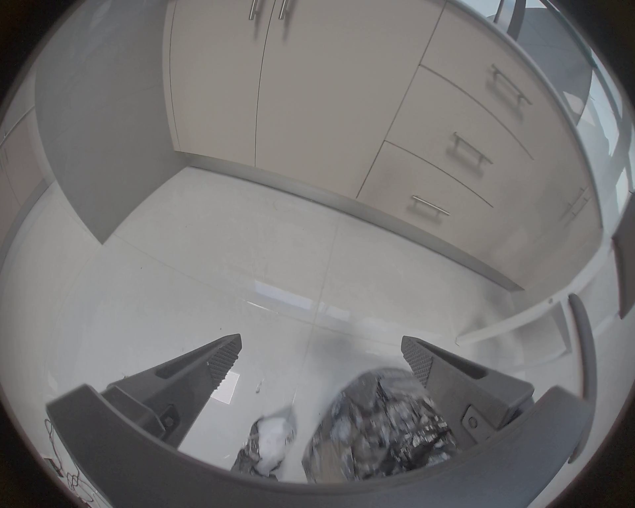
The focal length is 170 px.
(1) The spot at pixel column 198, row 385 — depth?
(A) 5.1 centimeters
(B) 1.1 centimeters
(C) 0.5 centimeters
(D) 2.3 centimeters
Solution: A
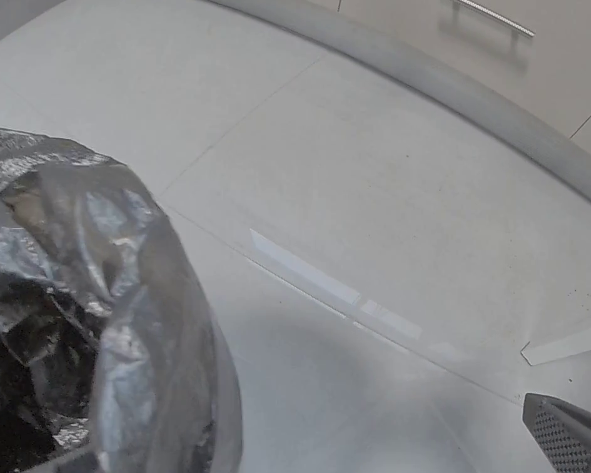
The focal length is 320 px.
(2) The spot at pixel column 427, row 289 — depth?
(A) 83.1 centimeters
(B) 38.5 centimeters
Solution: B
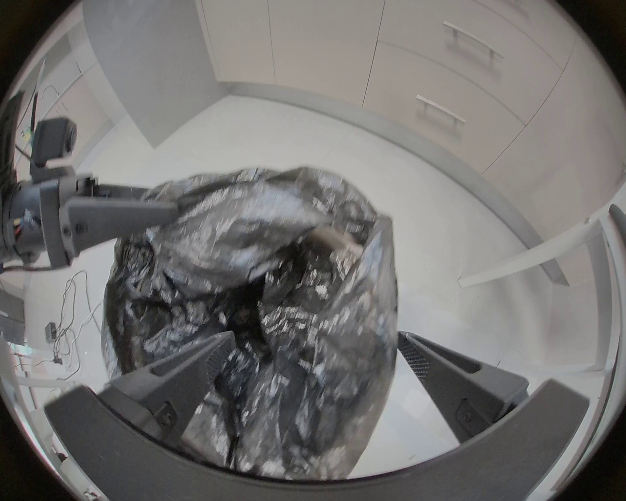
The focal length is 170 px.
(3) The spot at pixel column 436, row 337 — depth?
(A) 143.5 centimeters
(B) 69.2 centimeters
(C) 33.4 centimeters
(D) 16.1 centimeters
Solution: C
